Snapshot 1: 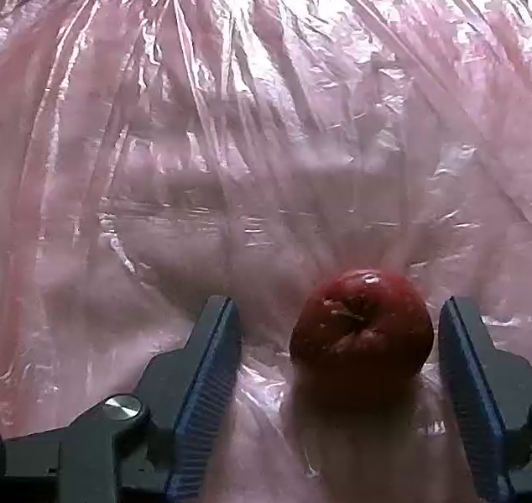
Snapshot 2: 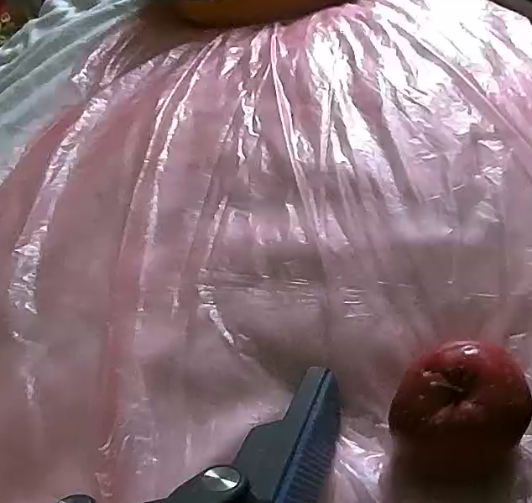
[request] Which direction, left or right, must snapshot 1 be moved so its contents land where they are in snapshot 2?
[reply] right
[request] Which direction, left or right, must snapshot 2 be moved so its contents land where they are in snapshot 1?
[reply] left
